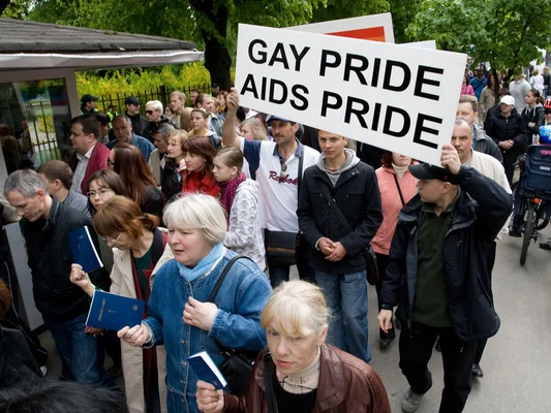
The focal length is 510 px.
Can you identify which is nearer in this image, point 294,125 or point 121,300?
point 121,300

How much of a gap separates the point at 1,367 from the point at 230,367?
3.05ft

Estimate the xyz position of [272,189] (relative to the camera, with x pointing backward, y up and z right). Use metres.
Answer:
(-4.30, 0.14, -0.03)

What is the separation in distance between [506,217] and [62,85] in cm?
497

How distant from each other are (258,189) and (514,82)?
11371 millimetres

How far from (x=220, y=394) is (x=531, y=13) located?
1194 centimetres

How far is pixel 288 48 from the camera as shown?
10.7ft

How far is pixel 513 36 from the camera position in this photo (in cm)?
1150

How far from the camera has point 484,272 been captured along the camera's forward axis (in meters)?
3.00

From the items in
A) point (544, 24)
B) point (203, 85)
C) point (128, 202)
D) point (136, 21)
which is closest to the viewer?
point (128, 202)

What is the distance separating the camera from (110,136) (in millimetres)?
9344

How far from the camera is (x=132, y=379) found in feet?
10.6

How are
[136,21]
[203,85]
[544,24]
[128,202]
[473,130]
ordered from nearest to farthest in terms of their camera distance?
[128,202]
[473,130]
[544,24]
[136,21]
[203,85]

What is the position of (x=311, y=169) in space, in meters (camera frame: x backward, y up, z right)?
(-3.88, 0.28, 0.27)

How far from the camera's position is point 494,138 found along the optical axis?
8.52 metres

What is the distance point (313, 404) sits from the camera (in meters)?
2.06

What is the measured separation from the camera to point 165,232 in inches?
129

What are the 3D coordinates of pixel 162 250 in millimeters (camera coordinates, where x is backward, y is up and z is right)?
(-3126, -266, -682)

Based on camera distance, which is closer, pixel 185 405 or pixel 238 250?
pixel 185 405

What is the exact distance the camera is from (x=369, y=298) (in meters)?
5.65

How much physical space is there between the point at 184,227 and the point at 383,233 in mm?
2555

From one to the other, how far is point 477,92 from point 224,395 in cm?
1828

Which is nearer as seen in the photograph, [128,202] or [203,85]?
[128,202]
